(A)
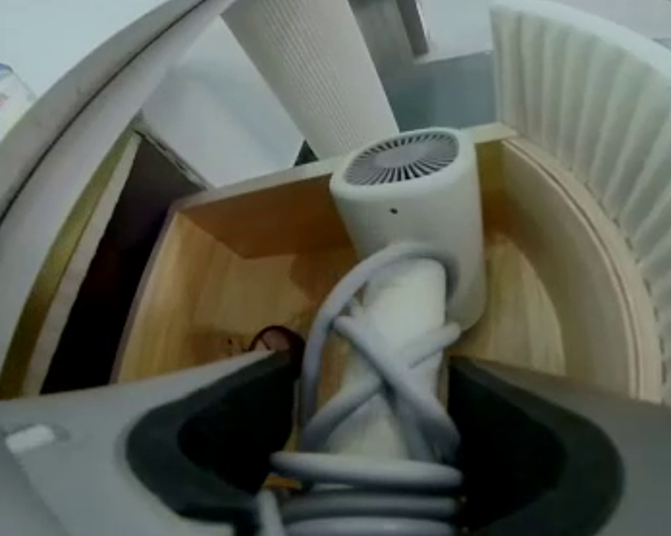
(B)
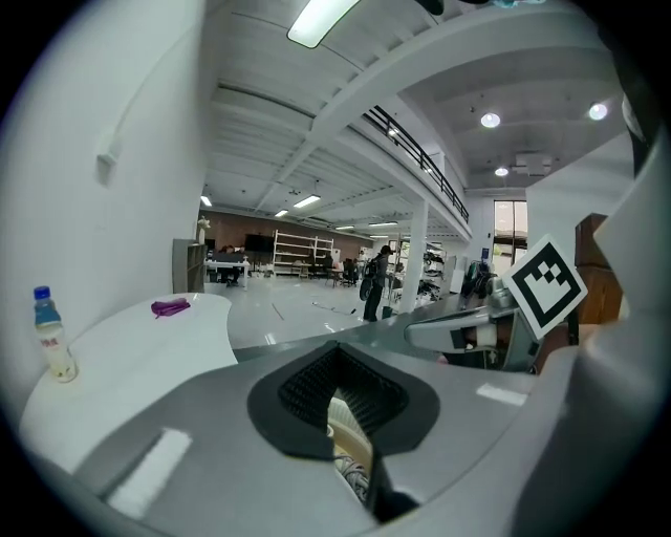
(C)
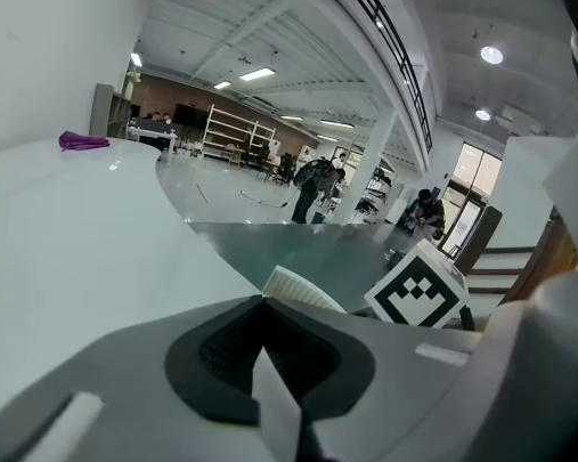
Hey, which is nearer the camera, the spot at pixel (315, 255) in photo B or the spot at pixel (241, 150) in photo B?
The spot at pixel (241, 150) in photo B.
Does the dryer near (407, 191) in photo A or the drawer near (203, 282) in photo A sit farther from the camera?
The drawer.
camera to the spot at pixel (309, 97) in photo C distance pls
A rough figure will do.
3725 millimetres.
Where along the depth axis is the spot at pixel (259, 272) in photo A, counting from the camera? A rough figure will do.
291 millimetres.
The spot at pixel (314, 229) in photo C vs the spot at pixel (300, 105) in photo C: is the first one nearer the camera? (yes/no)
Yes.
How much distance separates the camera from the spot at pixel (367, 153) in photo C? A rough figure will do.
2894 millimetres.
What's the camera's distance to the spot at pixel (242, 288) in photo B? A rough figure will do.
4078 millimetres.
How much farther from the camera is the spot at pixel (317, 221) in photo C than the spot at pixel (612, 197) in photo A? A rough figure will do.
3369 millimetres.
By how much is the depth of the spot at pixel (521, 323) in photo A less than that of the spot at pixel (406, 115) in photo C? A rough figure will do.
2615 millimetres.
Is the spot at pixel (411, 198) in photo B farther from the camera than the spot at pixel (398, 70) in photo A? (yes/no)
Yes.
